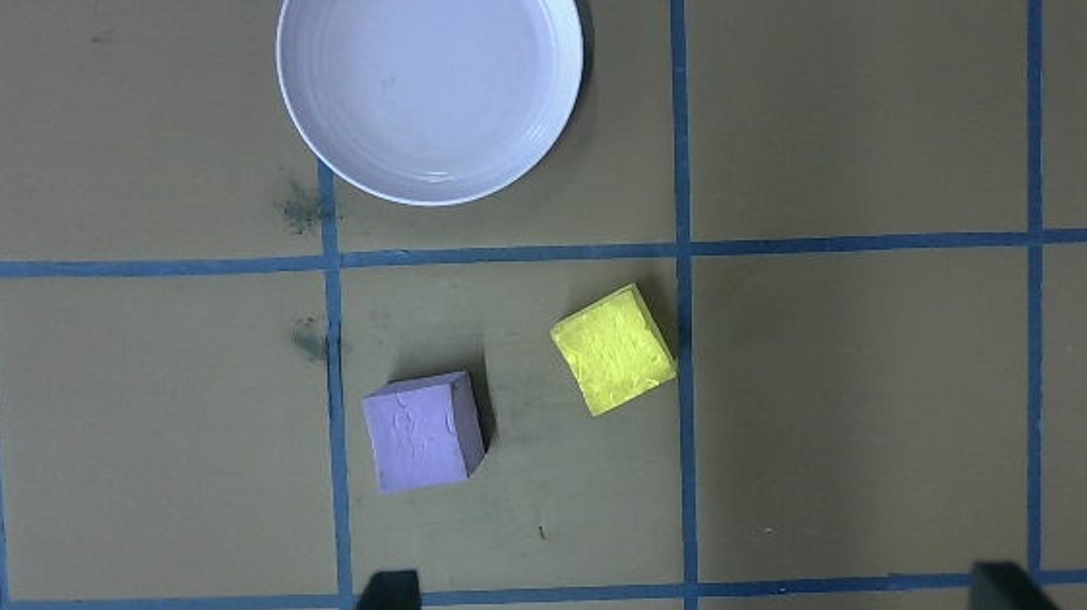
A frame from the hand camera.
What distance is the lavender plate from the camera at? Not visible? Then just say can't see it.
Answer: Roughly 60.4cm.
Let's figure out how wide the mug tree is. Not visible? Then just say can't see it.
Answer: can't see it
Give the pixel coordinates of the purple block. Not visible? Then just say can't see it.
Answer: (x=421, y=434)
